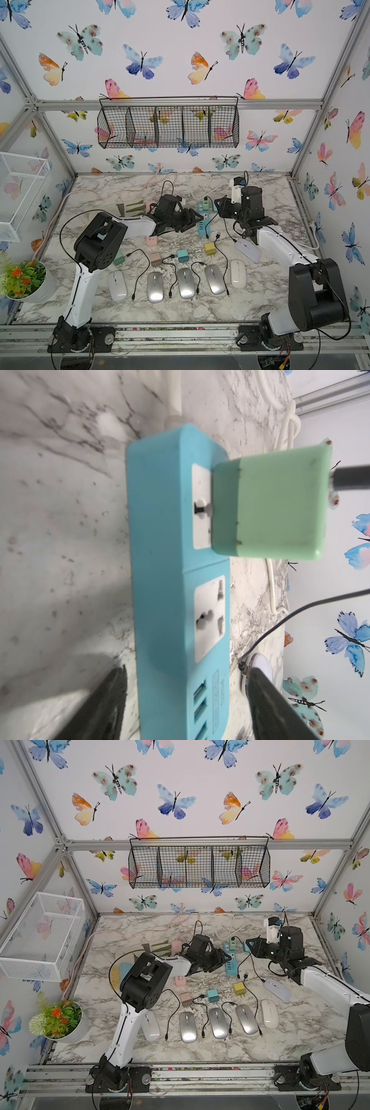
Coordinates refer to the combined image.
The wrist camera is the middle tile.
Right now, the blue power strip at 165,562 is 0.050 metres from the gripper tips.
